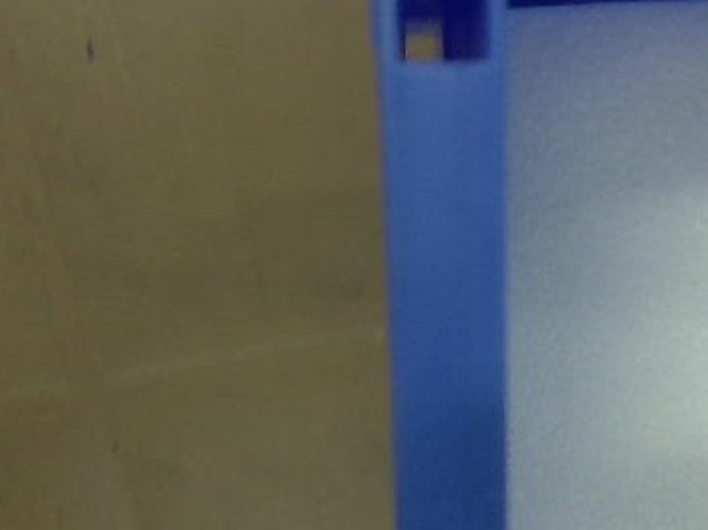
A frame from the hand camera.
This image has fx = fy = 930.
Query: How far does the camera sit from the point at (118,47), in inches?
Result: 12.4 in
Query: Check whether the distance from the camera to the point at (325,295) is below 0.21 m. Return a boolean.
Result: False
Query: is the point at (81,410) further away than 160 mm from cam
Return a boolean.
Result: True
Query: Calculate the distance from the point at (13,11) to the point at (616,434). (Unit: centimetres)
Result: 25.0 cm
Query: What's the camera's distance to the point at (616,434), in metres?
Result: 0.329 m
